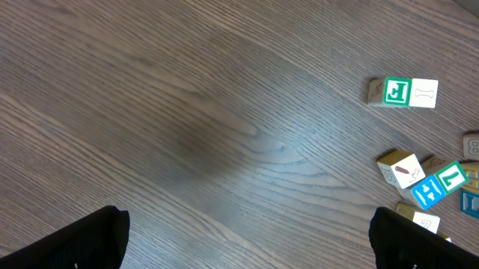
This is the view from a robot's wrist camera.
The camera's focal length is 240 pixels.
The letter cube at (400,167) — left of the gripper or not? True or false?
False.

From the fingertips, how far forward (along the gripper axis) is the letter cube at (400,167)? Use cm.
15.6

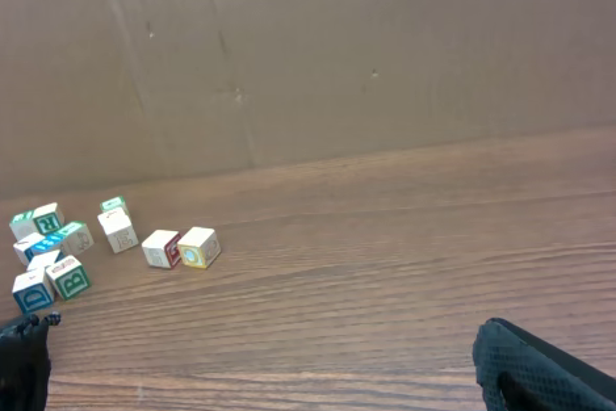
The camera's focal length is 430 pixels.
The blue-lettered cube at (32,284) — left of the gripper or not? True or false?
True.

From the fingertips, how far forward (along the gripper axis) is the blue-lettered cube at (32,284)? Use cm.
27.3

